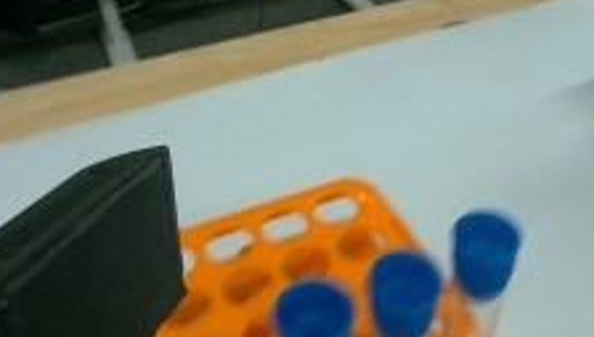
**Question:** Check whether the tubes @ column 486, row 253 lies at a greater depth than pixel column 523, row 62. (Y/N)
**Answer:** N

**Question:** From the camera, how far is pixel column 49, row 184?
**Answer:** About 343 mm

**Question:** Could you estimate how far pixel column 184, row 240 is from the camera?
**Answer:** About 236 mm

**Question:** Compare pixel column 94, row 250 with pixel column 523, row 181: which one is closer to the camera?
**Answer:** Pixel column 94, row 250

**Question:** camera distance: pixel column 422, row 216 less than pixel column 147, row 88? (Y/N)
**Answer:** Y

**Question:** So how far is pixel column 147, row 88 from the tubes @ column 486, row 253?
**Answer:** About 365 mm

